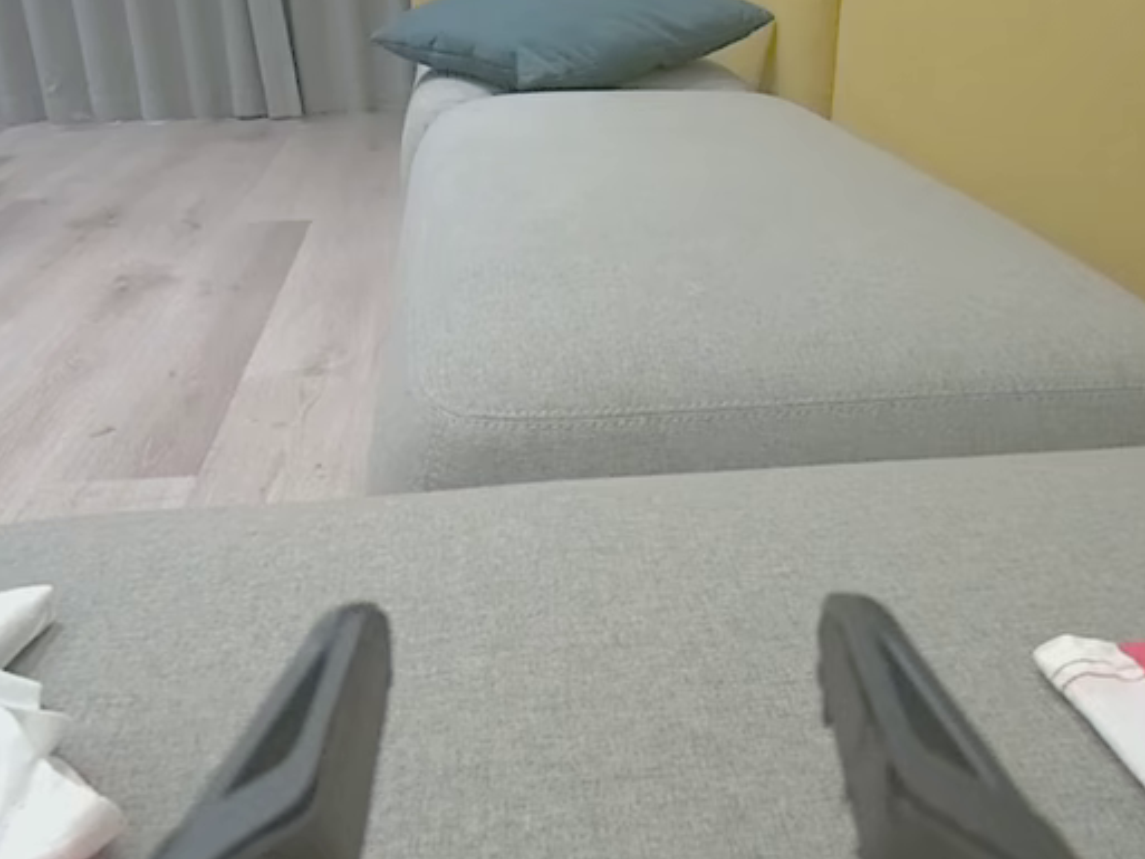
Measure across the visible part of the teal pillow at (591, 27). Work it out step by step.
Physical size ~ 65.1 cm
Edge pixels: (375, 35), (768, 21)
Size in pixels = sqrt((768 - 375)**2 + (35 - 21)**2) = 393 px
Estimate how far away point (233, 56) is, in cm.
346.1
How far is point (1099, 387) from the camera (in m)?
0.682
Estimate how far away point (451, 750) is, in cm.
31.5
